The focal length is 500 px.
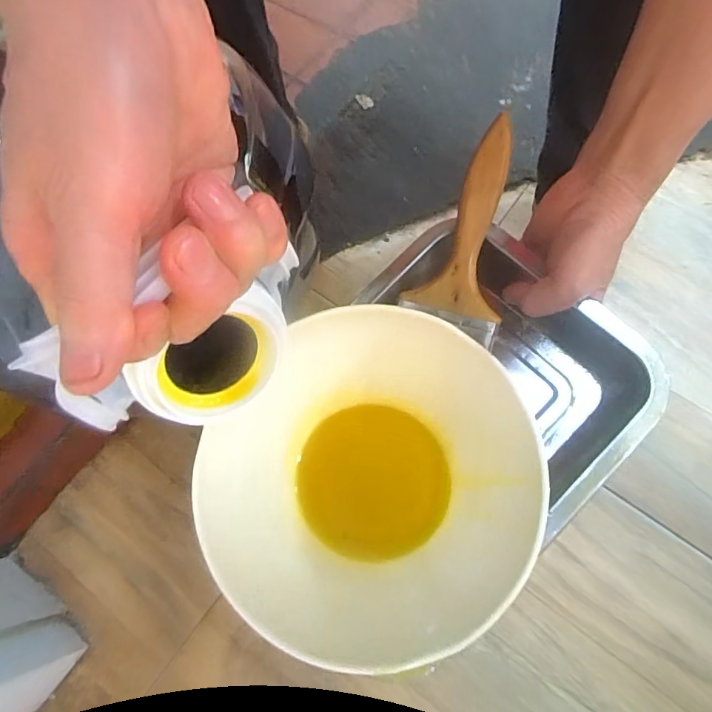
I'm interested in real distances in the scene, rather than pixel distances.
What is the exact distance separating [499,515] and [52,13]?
27.0 cm

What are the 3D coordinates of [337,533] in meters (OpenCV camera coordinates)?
(-0.012, 0.114, 0.321)

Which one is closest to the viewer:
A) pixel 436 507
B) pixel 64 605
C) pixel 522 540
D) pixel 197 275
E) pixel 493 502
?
pixel 197 275

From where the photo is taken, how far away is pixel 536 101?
0.718 m

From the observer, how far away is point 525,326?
1.164 feet

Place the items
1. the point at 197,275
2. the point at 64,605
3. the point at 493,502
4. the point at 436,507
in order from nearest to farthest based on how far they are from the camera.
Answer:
1. the point at 197,275
2. the point at 493,502
3. the point at 436,507
4. the point at 64,605

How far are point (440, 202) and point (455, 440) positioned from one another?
1.571 ft

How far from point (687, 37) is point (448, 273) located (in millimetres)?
166

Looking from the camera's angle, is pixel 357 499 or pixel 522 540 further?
pixel 357 499

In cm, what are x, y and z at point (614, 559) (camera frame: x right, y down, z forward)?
(29.2, 23.0, 56.2)

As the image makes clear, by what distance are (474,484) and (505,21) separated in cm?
72.2

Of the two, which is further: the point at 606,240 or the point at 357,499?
the point at 357,499

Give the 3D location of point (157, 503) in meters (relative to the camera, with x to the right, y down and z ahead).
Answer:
(-0.238, 0.177, 0.595)

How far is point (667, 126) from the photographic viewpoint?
0.853 feet

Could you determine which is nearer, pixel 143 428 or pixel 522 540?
pixel 522 540

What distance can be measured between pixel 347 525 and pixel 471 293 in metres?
0.172

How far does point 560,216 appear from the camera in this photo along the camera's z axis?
31.3 cm

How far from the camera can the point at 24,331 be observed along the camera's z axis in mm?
306

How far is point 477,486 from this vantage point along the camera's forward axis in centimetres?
29.2

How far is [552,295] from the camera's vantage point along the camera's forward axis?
308 mm

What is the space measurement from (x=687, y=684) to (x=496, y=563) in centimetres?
43.9

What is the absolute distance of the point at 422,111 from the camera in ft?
2.308

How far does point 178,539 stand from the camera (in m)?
0.573
